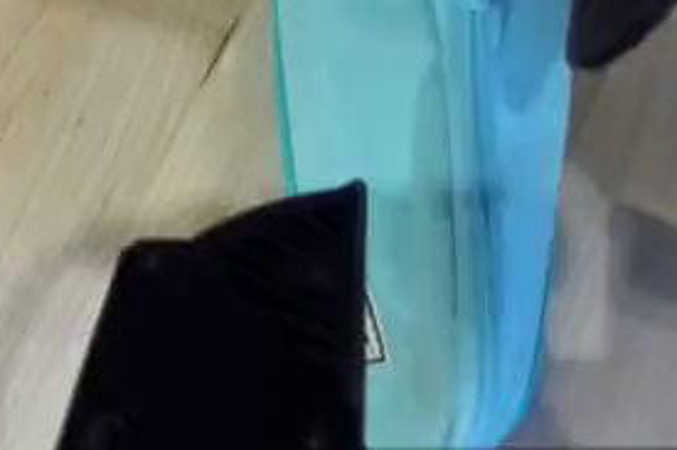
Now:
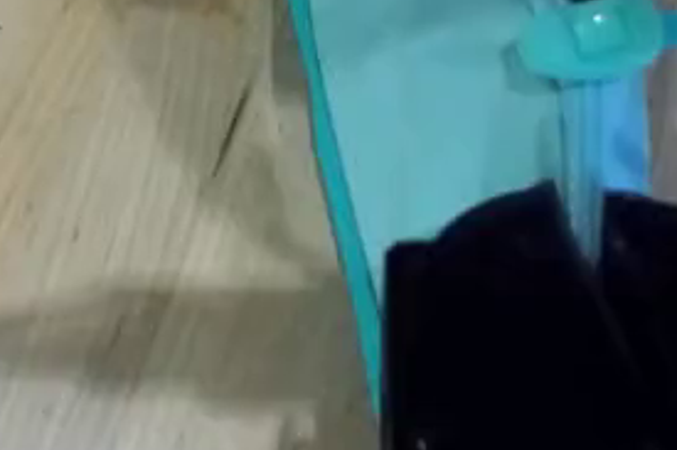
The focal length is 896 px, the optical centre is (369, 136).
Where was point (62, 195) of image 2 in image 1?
[74, 86]
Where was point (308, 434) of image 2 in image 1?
hidden
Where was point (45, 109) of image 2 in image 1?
[68, 12]
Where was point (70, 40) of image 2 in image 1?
out of view
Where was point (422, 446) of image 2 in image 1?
on the gripper
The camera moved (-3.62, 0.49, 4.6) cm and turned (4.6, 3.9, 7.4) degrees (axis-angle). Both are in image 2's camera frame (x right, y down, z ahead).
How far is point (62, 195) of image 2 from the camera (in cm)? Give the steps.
Same point in image 1: (74, 86)
Lens distortion: small
Corrected for the turn = (74, 86) rotated by (-4.6, -3.9, -7.4) degrees = (5, 201)
Parallax in x = 5 - 62 = -57 px
Pixels from centre = 5 - 369 = -364 px
Depth = (focal length * move right - pixels from centre * move ahead) / parallax = (896 * (-3.62) - (-364) * 4.6) / (-57) = (-3243.52 - (-1674.4)) / (-57) = -1569.12 / (-57) = 27.5 cm
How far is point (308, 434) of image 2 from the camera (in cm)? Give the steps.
Same point in image 1: hidden, so can't triangulate
Estimated depth ~ 26.1 cm
